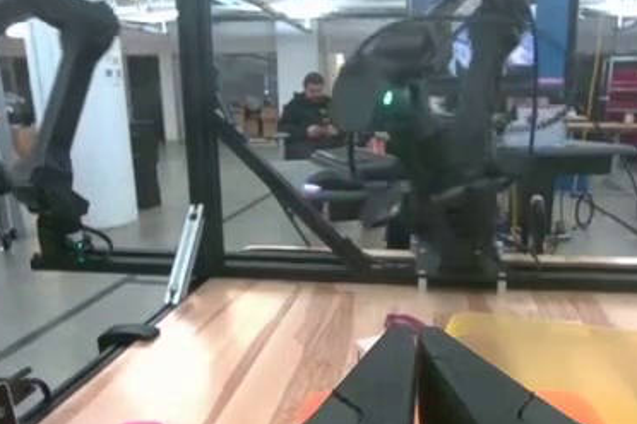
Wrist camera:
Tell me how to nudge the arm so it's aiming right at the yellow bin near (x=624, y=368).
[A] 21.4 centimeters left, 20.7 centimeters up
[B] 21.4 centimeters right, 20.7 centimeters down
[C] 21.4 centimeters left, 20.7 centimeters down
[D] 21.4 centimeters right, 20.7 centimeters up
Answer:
[B] 21.4 centimeters right, 20.7 centimeters down
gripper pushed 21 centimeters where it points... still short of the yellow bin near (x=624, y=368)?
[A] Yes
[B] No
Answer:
[A] Yes
